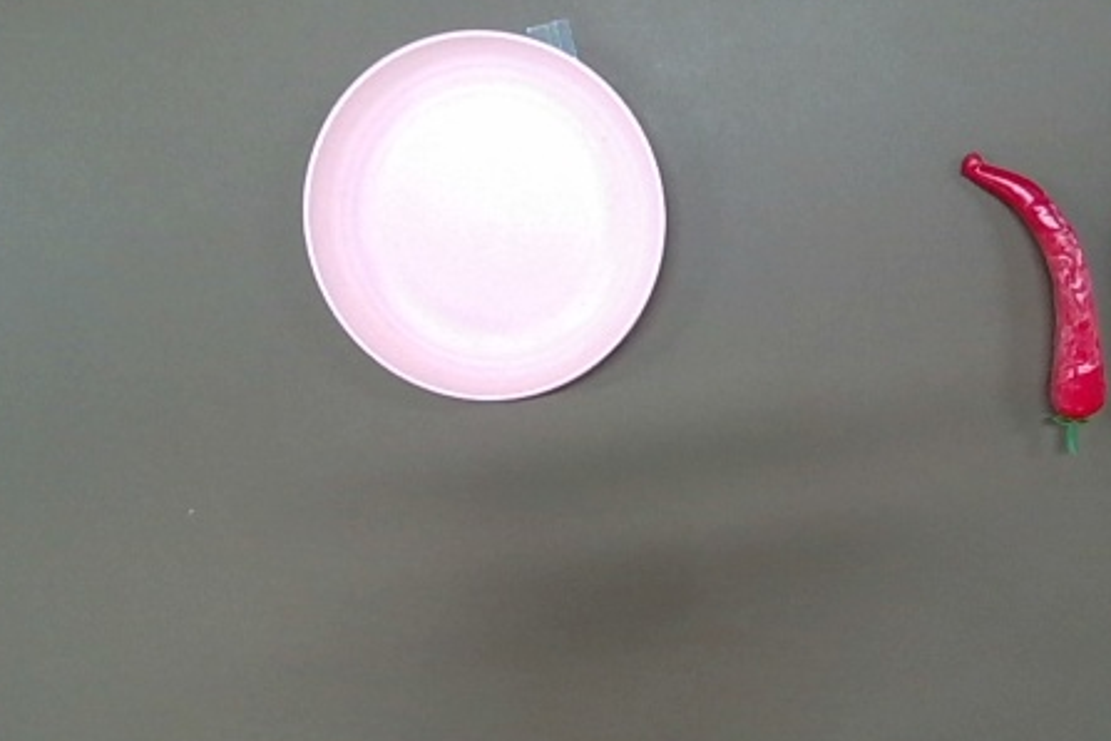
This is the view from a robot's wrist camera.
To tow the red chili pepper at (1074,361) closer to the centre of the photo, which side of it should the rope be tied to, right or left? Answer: left
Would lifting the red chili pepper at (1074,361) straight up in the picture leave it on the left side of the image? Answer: no
